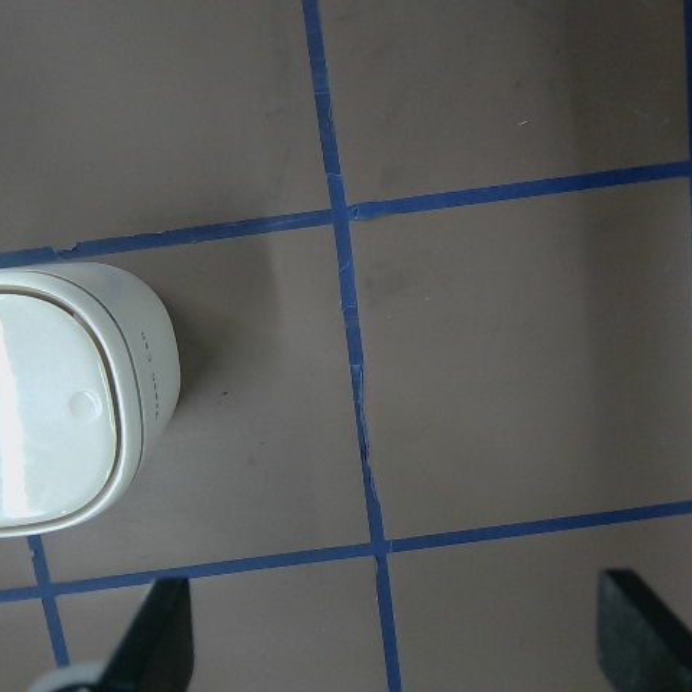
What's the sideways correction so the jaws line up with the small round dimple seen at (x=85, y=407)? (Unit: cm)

Best guess: 13 cm left.

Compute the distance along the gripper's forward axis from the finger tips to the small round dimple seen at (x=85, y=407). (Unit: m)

The small round dimple seen at (x=85, y=407) is 0.16 m ahead.

